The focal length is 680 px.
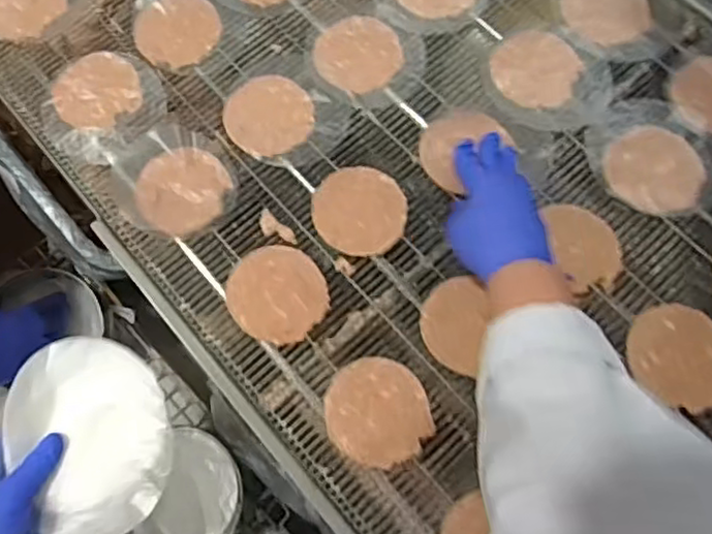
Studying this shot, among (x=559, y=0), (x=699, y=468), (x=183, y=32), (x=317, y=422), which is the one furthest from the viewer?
(x=559, y=0)

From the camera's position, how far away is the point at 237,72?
0.676 metres

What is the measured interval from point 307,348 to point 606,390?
0.238 m

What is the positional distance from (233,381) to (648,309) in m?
0.371

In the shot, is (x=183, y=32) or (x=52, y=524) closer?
(x=52, y=524)

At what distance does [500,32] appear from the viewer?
72.5cm

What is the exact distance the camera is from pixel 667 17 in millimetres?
758

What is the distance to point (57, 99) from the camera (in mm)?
635

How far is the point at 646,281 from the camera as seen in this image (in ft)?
2.251

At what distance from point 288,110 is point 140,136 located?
0.150 m

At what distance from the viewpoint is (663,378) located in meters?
0.649

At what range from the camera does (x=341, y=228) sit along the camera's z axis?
2.113ft

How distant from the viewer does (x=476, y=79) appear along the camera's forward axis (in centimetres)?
70.6

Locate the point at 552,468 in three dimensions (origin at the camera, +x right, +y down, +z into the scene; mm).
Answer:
(108, 114, 446)

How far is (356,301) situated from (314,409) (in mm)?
102

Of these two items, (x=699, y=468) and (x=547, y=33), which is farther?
(x=547, y=33)

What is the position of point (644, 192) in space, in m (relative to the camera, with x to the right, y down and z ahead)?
(0.259, -0.074, 0.693)

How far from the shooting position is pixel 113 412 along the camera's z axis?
1.718ft

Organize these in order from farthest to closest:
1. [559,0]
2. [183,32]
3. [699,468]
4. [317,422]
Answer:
[559,0] → [183,32] → [317,422] → [699,468]

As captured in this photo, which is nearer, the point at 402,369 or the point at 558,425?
the point at 558,425

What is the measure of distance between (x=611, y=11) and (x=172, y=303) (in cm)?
53.6

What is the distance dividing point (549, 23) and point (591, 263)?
25.7 cm

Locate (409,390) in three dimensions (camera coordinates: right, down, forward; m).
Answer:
(0.039, 0.102, 0.614)
